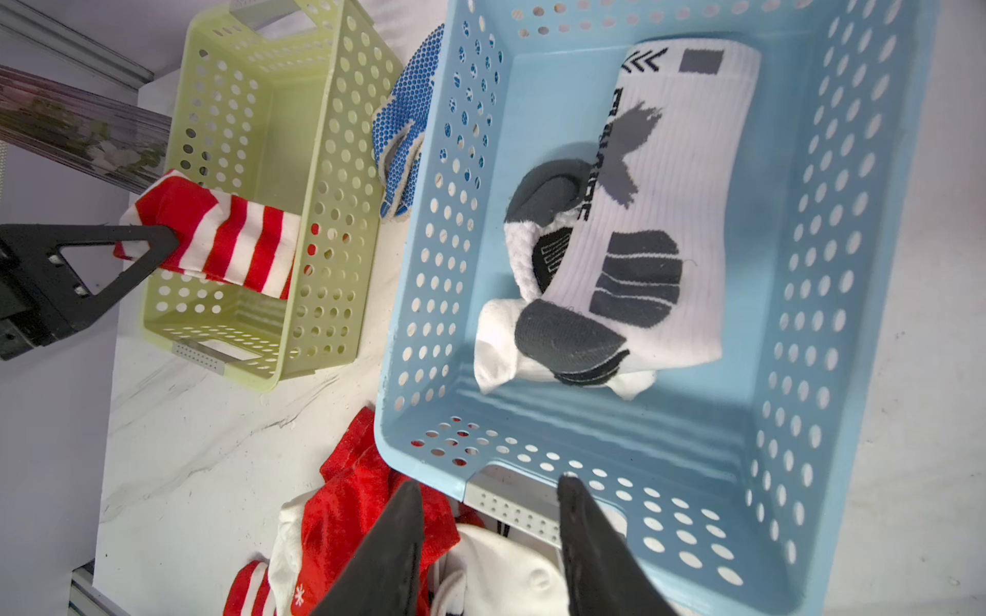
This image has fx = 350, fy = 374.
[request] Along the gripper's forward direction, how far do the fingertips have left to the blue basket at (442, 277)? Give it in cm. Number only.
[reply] 15.8
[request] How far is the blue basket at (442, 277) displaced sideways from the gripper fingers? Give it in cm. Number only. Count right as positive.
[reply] -3.2
